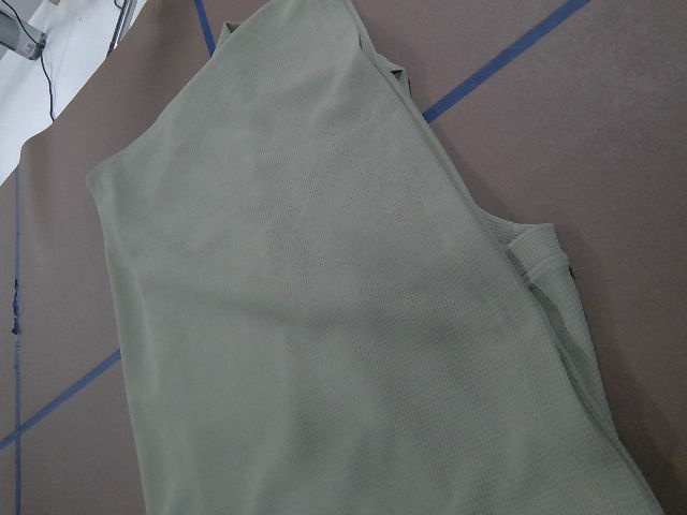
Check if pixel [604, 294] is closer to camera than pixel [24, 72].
yep
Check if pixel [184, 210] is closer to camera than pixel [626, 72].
nope
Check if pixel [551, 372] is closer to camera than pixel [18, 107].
yep
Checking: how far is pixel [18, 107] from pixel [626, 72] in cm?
approximately 123.3 centimetres
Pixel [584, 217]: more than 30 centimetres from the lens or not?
nope
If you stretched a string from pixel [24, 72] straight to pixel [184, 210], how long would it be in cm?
approximately 97.8 centimetres
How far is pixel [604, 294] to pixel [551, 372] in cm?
approximately 4.7 centimetres
